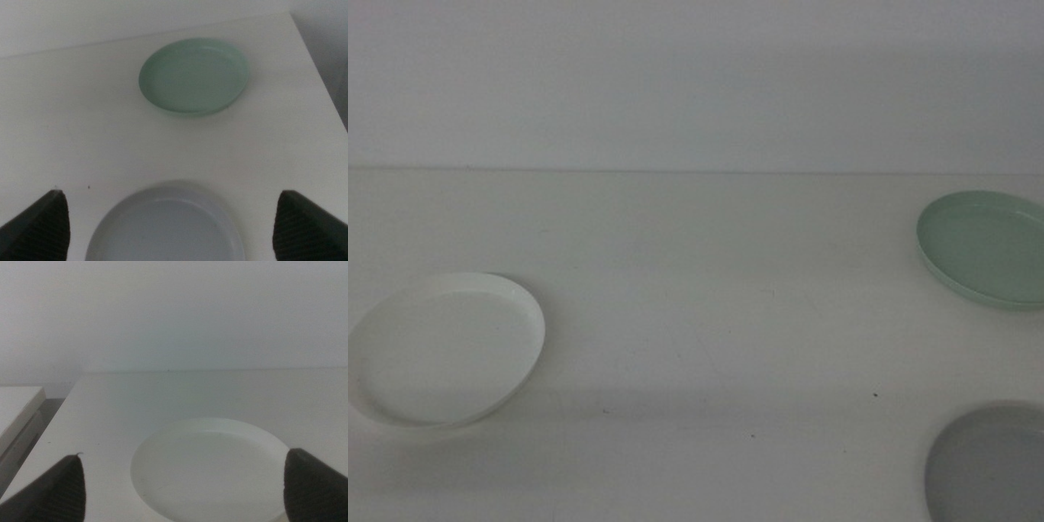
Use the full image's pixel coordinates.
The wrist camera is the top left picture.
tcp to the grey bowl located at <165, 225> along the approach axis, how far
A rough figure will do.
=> 25 cm
